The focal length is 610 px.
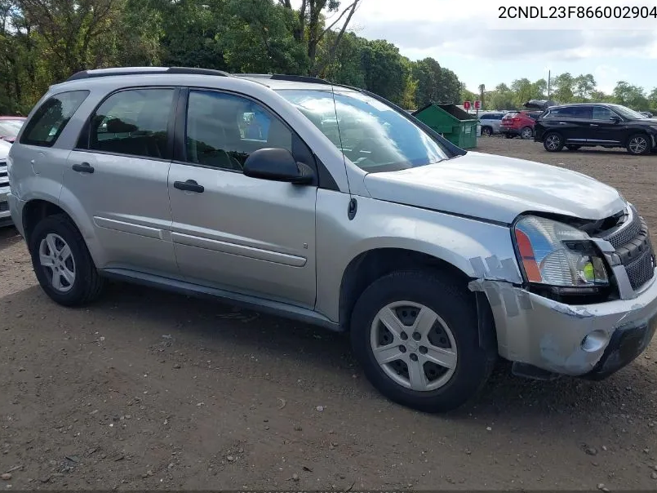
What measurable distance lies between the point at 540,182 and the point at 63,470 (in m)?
2.96

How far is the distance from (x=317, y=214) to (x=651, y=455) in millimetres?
2116

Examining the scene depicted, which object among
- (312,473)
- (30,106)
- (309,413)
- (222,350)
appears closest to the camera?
(312,473)

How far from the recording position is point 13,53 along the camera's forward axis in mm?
27988

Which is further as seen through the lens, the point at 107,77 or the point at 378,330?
the point at 107,77

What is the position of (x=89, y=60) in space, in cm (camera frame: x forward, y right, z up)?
(2486, -979, 760)

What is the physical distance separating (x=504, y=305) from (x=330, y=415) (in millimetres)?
1139

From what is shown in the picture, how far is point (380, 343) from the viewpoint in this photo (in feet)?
11.3

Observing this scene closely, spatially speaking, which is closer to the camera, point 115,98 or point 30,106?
point 115,98

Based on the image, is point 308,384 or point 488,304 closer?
point 488,304

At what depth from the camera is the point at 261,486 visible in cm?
277

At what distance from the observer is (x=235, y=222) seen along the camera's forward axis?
3806 millimetres

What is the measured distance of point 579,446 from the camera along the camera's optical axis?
3.05 metres

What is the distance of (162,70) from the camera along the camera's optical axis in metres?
4.43

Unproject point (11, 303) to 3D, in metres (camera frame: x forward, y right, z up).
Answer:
(5.17, -2.70, -0.48)

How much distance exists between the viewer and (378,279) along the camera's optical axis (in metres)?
3.37

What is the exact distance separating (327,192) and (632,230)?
1.71 metres

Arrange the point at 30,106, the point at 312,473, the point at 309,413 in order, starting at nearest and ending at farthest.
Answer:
the point at 312,473 → the point at 309,413 → the point at 30,106

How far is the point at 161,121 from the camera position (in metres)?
4.25

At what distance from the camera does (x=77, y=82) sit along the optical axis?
16.0ft

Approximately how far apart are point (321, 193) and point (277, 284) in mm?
666

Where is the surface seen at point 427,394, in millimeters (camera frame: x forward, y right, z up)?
(3280, 536, -803)

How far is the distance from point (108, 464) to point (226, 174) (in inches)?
72.0
